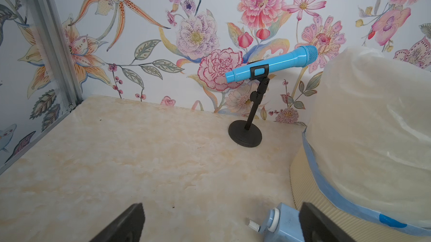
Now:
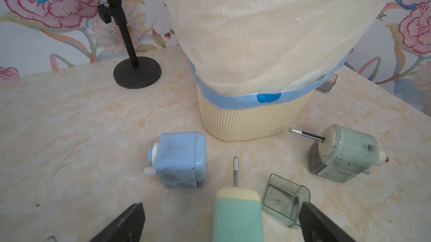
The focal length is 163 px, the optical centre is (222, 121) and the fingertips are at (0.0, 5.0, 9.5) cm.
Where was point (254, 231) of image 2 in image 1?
out of view
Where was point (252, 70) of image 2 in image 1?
[389, 197]
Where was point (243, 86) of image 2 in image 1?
[371, 202]
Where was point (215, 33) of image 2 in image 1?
[369, 160]
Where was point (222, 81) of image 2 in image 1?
[352, 190]
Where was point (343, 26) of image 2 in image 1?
out of view
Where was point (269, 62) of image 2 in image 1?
[408, 197]
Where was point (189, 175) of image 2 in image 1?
out of view
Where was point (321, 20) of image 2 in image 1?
out of view
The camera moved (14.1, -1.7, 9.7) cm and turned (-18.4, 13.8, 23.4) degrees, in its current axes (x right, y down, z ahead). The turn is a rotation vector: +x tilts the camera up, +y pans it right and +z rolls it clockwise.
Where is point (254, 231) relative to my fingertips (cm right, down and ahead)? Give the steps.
Same point in image 1: out of view, so can't triangulate
Estimated depth: about 16.5 cm
Right of the camera: about 3.2 cm
Down from the camera: about 10.5 cm
From the fingertips = (right, down, depth) - fingertips = (3.2, 10.5, 16.5) - (0.0, 5.0, 9.5) = (3.2, 5.5, 7.0) cm
Is that point where the fingertips would close? no
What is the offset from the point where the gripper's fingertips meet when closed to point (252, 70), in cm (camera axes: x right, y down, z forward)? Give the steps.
Same point in image 1: (389, 197)
Lens distortion: small
With the camera's turn undone = (389, 197) rotated by (18.4, -13.8, -23.4) degrees = (324, 84)
Parallax in x = 324 - 252 = 72 px
Pixels from centre = 324 - 222 = 102 px
Depth = (focal length * move right - pixels from centre * move ahead) / parallax = (163 * 14.1 - 102 * 9.7) / 72 = (2298.3 - 989.4) / 72 = 1308.9 / 72 = 18.2 cm
Right of the camera: about 3.3 cm
Down from the camera: about -5.3 cm
From the fingertips = (right, down, depth) - fingertips = (3.3, -5.3, 18.2) - (0.0, 5.0, 9.5) = (3.3, -10.3, 8.7) cm
Is that point where the fingertips would close? no
